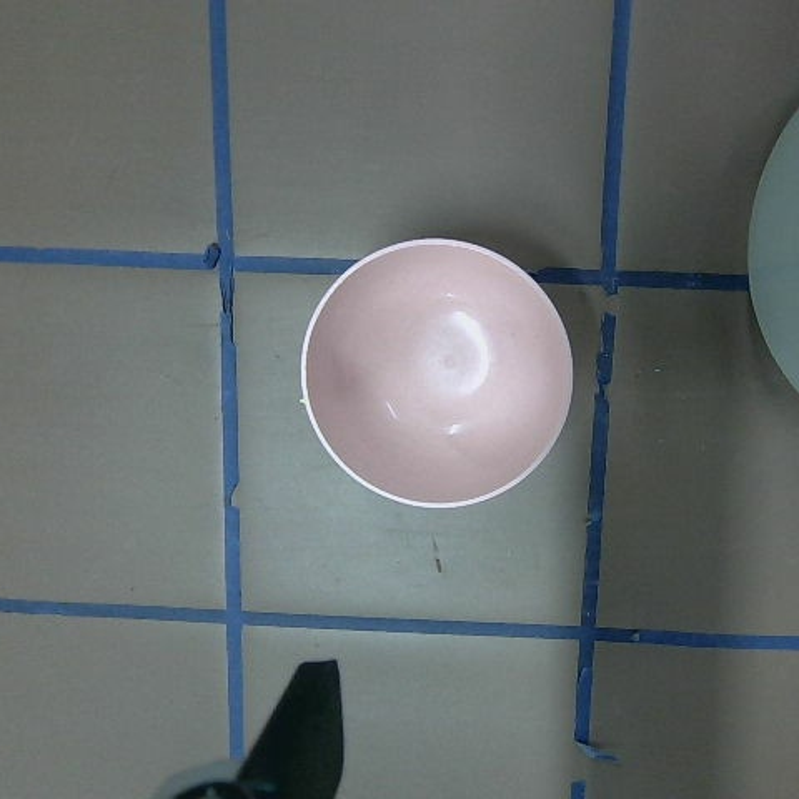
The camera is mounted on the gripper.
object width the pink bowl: 15 cm.
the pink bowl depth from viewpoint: 48 cm.
